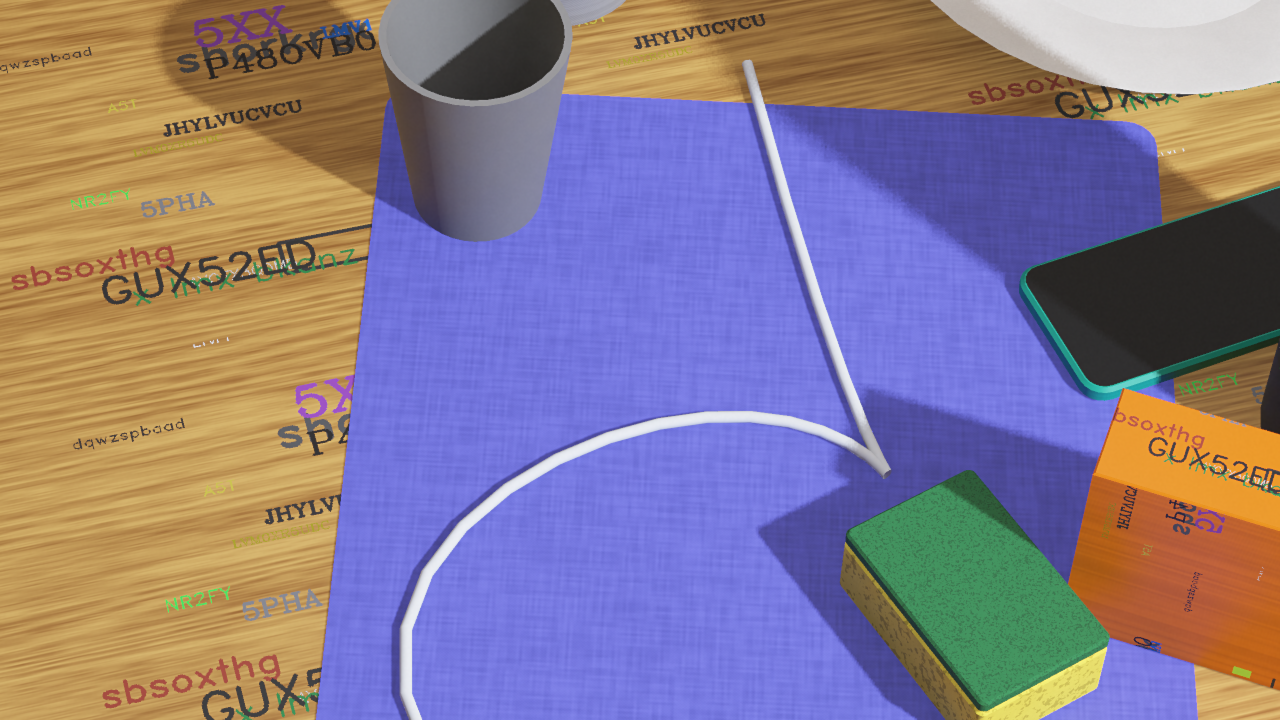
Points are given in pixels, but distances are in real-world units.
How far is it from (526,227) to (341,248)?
0.246 feet

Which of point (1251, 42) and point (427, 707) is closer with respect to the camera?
point (427, 707)

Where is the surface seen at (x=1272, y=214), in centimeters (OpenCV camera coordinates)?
(25.6, -5.9, 139.6)

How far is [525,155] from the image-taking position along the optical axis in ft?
4.41

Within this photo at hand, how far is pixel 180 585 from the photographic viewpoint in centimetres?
128.0

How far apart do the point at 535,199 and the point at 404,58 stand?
0.08 m

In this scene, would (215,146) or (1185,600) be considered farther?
(215,146)

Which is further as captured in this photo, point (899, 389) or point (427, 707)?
point (899, 389)

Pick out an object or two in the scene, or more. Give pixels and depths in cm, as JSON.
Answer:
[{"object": "cup", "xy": [476, 142], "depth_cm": 132.5}]

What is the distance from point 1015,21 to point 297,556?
0.39 meters

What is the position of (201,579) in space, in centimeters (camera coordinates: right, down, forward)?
(-16.3, 8.2, 128.2)

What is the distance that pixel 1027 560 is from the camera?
125.5 cm

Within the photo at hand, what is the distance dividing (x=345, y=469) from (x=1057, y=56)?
0.35 metres

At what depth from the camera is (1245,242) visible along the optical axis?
1386 millimetres

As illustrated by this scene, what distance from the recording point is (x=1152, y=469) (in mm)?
1207

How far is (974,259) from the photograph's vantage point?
138.7 cm

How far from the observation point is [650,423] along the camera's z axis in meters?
1.33

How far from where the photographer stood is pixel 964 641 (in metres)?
1.23
